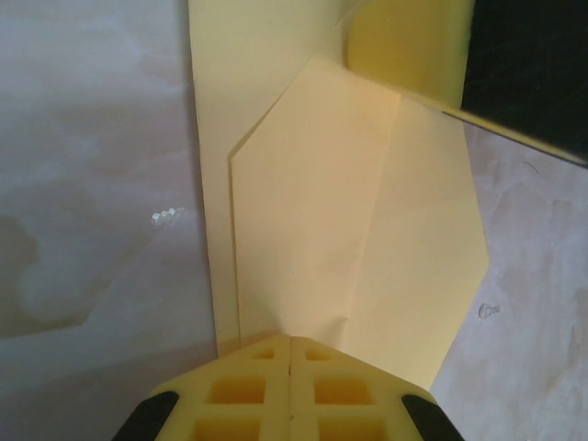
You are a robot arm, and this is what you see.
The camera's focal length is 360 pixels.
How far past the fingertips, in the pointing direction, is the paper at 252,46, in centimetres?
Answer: roughly 2.8 centimetres
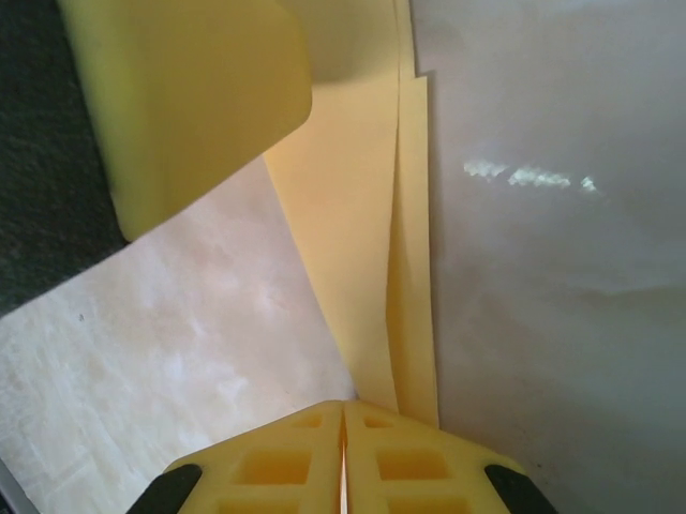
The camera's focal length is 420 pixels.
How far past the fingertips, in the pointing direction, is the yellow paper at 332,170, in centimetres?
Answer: roughly 1.5 centimetres
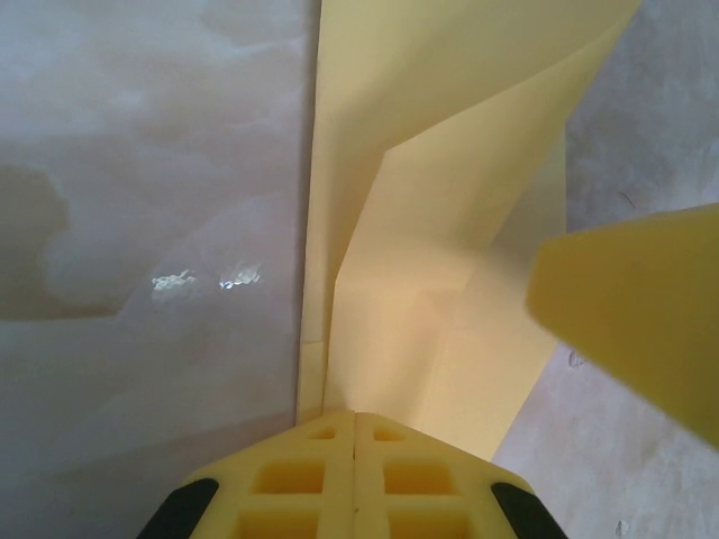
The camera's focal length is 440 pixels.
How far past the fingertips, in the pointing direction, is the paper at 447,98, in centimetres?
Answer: roughly 4.9 centimetres
